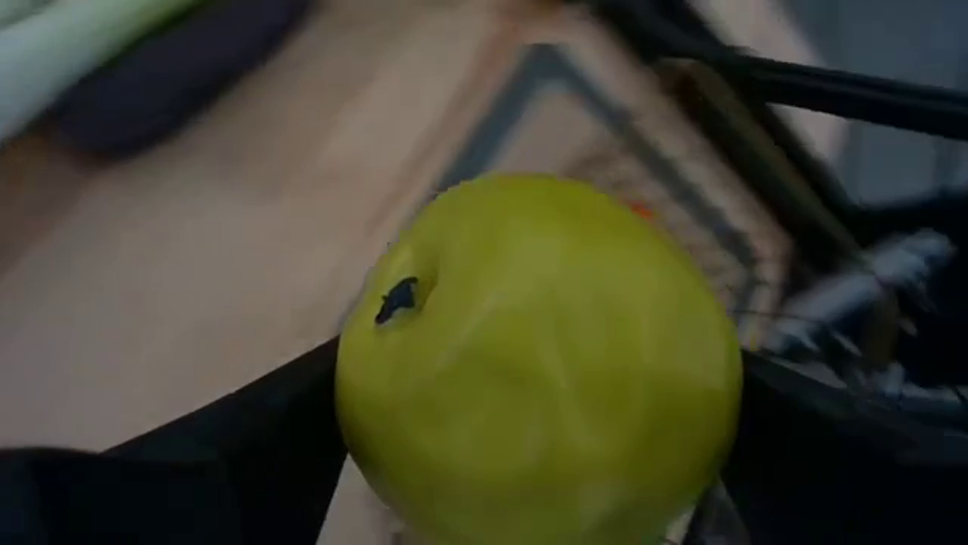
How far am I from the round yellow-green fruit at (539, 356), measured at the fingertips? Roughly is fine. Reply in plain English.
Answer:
Measured at the fingertips, my distance to the round yellow-green fruit at (539, 356) is 4cm.
